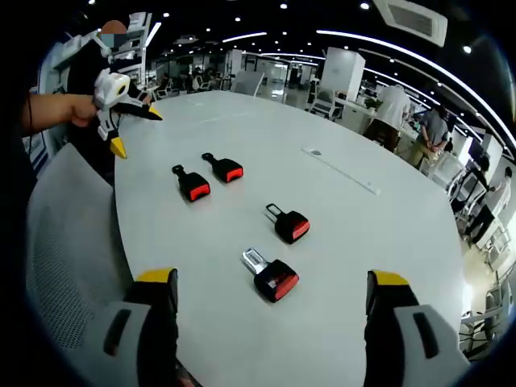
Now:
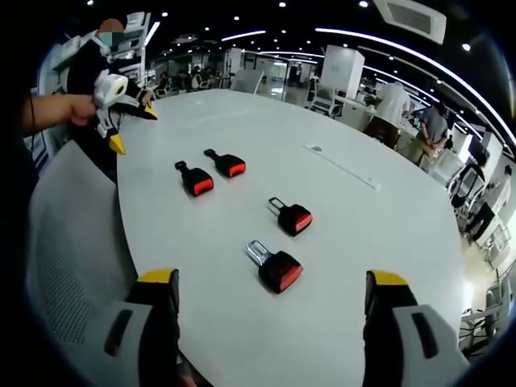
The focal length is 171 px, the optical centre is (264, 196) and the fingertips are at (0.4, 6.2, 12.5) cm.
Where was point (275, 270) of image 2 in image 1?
[271, 279]
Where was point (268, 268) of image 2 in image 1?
[264, 277]
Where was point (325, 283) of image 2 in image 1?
[321, 291]
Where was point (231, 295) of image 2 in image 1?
[227, 303]
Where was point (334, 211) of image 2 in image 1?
[333, 217]
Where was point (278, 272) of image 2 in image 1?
[274, 281]
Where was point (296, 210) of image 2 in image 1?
[293, 217]
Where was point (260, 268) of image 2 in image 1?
[256, 277]
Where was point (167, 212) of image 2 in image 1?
[163, 217]
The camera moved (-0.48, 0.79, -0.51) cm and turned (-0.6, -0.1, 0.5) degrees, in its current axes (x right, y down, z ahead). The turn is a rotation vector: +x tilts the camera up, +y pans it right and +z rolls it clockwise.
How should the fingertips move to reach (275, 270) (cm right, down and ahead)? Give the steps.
In image 1: (271, 279)
Lens distortion: small
Corrected for the turn = (271, 279) rotated by (0.6, 0.1, -0.5) degrees = (272, 277)
Shift in y = 277 - 270 = 7 px, too small to triangulate
Depth by eye ~ 21.0 cm
Right of the camera ~ 1.5 cm
Down from the camera ~ 9.7 cm
Offset = (right, down, depth) - fingertips = (1.5, 9.7, 21.0) - (0.4, 6.2, 12.5) = (1.1, 3.5, 8.5) cm
Between the fingers? no
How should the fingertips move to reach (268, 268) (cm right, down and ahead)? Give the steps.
In image 1: (264, 277)
Lens distortion: small
Corrected for the turn = (264, 277) rotated by (0.6, 0.1, -0.5) degrees = (265, 275)
Shift in y = 275 - 268 = 7 px, too small to triangulate
Depth by eye ~ 21.4 cm
Right of the camera ~ 0.6 cm
Down from the camera ~ 9.6 cm
Offset = (right, down, depth) - fingertips = (0.6, 9.6, 21.4) - (0.4, 6.2, 12.5) = (0.2, 3.4, 8.9) cm
Between the fingers? no
